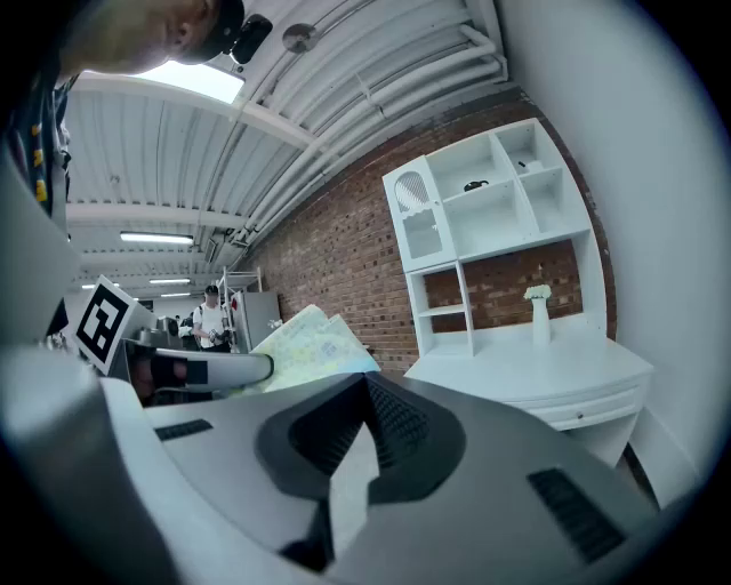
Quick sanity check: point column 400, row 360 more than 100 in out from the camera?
Nope
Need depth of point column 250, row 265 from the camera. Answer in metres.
3.184 m
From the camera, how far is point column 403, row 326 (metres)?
1.330 m
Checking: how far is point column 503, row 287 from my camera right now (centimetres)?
91.8 cm
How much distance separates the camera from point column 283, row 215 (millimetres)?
2292 mm
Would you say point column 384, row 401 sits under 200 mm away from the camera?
Yep
